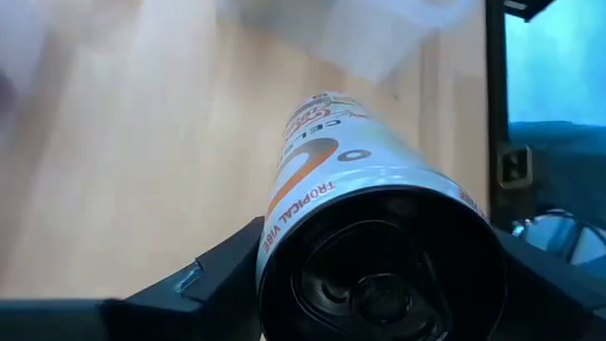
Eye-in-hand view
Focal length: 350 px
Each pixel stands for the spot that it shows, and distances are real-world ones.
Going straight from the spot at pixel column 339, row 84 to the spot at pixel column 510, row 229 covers 26.6 cm.
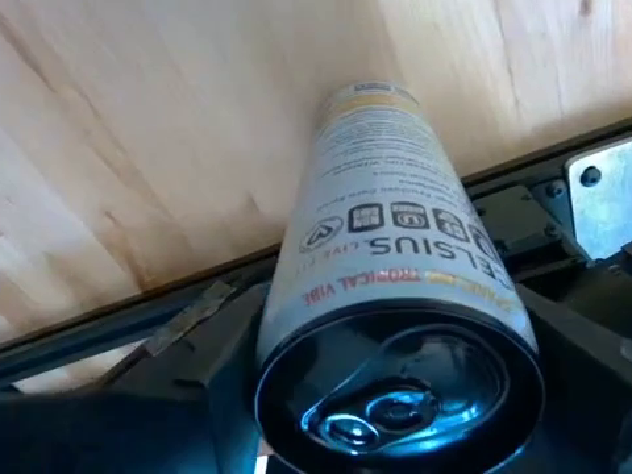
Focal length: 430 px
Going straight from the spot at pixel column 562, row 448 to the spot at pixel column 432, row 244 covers 5.1 cm.
